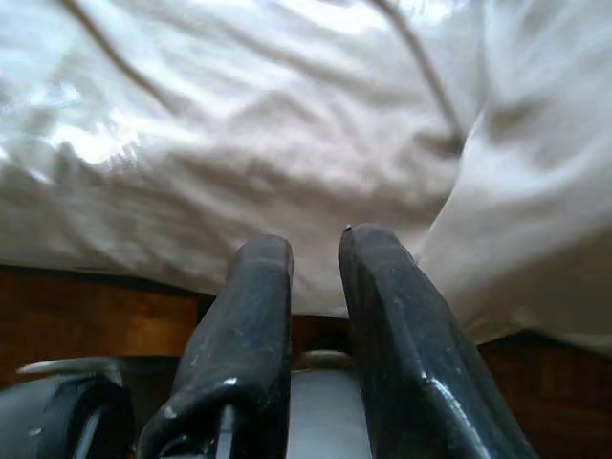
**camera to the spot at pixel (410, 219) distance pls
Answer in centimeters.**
21.8 cm

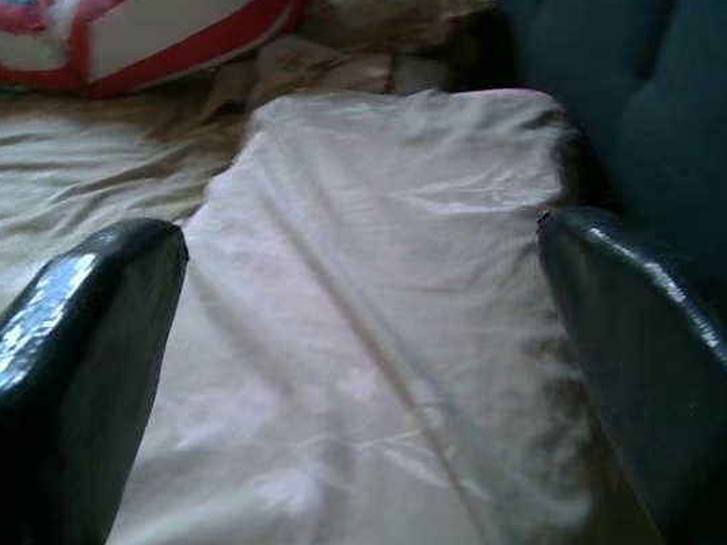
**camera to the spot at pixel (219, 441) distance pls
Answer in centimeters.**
30.4 cm

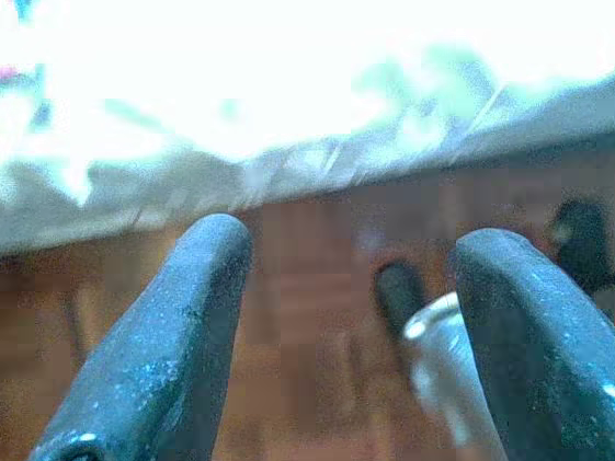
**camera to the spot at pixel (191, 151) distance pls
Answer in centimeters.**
25.0 cm

